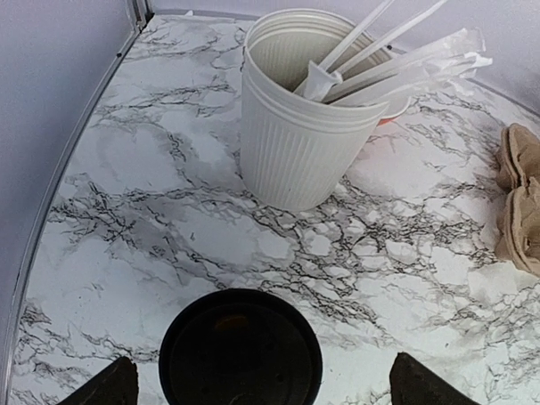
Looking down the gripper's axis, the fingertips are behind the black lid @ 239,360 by 0.034 meters.
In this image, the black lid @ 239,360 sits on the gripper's left.
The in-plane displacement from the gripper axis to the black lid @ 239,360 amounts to 0.012 meters to the left and 0.035 meters down.
